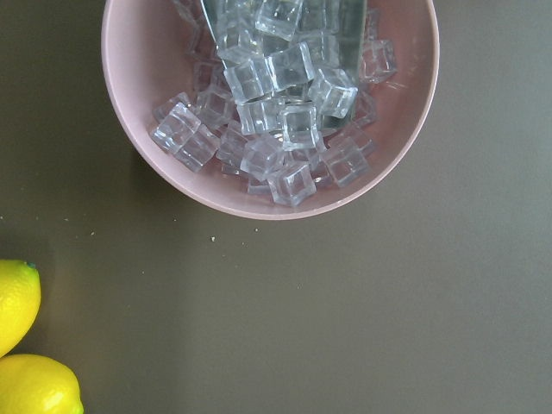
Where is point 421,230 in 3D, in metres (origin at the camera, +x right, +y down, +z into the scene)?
(0.127, 0.022, 0.351)

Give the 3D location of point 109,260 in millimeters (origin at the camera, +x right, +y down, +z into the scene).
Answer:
(-141, 46, 334)

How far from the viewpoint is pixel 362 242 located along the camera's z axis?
1.142 feet

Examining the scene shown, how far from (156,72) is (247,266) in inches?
6.67

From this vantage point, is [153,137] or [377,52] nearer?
[153,137]

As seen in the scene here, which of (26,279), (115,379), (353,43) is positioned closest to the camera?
(353,43)

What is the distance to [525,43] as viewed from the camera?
1.132 ft

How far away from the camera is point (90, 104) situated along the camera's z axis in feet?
1.06

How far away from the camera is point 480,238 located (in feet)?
1.17

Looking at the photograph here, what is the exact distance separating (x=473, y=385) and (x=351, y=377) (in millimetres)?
114

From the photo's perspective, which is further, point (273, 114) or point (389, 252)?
point (389, 252)

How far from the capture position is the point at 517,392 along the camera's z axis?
0.37 meters

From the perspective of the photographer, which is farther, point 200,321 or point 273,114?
point 200,321

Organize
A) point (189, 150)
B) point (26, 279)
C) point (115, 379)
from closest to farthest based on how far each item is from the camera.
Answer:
point (189, 150) → point (26, 279) → point (115, 379)

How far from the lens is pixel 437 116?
34.4cm

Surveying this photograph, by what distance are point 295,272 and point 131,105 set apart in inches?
7.40

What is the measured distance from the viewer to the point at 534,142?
1.155ft

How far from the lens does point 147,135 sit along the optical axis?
0.831 ft

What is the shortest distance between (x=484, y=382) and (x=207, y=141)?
1.078ft

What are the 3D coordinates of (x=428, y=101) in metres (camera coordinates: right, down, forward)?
(0.093, -0.064, 0.246)

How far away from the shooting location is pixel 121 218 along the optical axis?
33.2cm

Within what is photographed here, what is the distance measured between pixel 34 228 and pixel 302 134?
0.778 ft

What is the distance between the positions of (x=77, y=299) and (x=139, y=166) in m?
0.12
